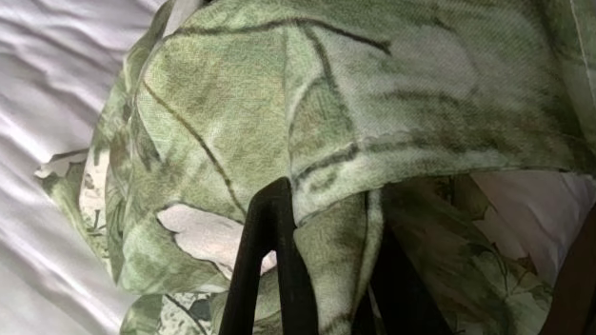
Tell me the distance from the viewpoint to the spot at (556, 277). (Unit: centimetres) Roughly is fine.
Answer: 55 centimetres.
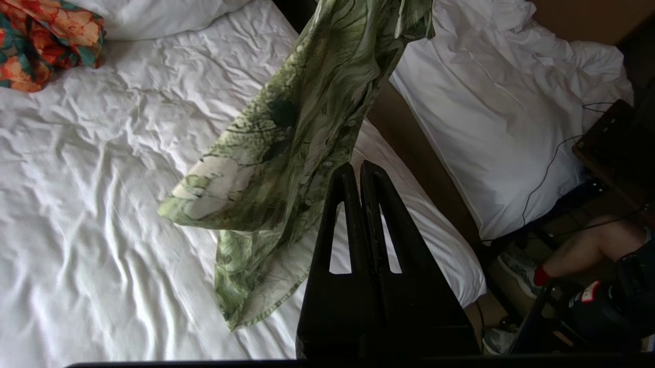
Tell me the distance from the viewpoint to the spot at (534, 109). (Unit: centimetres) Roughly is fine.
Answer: 125 centimetres.
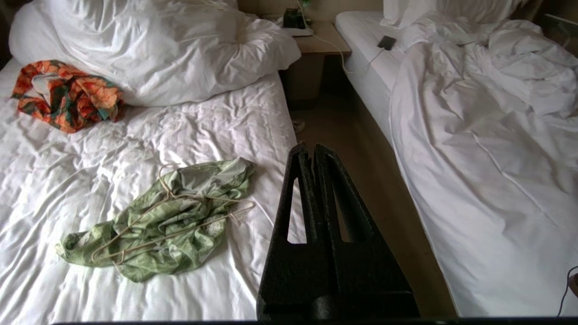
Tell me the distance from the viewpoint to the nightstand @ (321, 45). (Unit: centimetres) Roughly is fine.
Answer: 179 centimetres.
